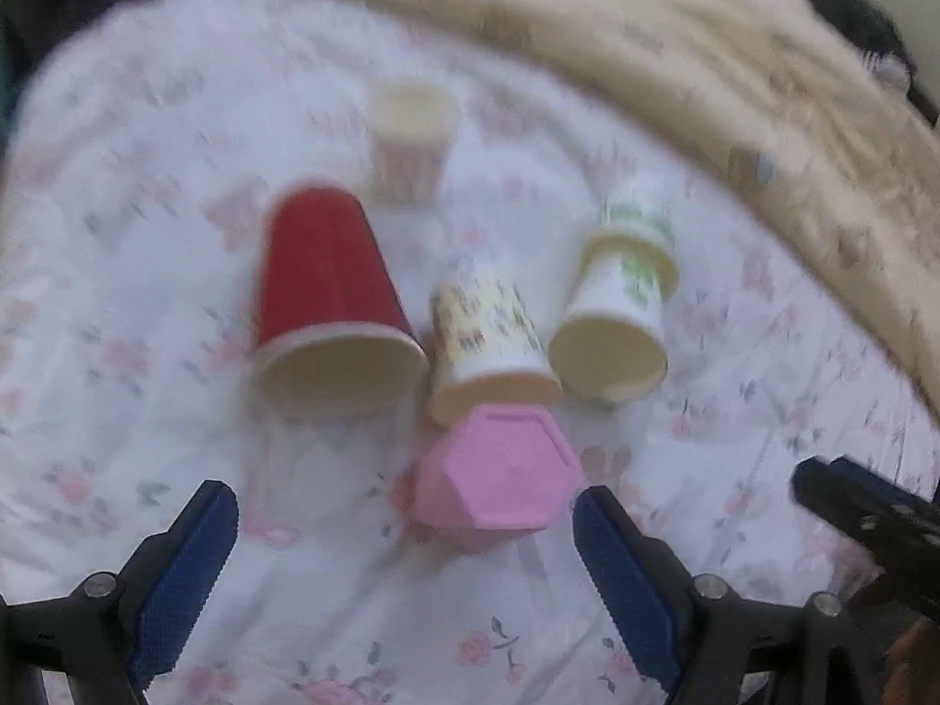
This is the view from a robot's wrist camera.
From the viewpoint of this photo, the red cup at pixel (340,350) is 208 millimeters away.
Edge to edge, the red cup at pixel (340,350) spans 70 millimeters.
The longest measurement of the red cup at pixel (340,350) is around 123 millimeters.
